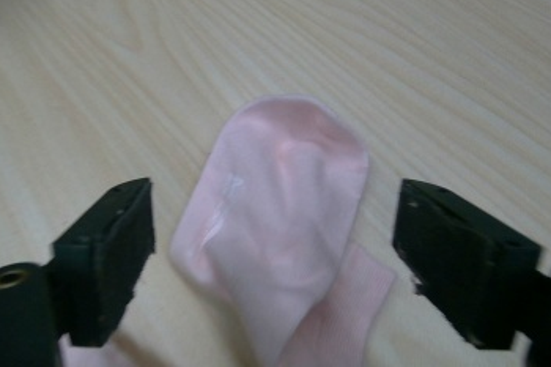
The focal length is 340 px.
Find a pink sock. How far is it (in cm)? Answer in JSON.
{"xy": [262, 249], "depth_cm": 13.7}
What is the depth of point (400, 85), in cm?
18.9
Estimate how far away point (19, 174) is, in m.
0.179
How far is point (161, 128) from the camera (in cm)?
18.5
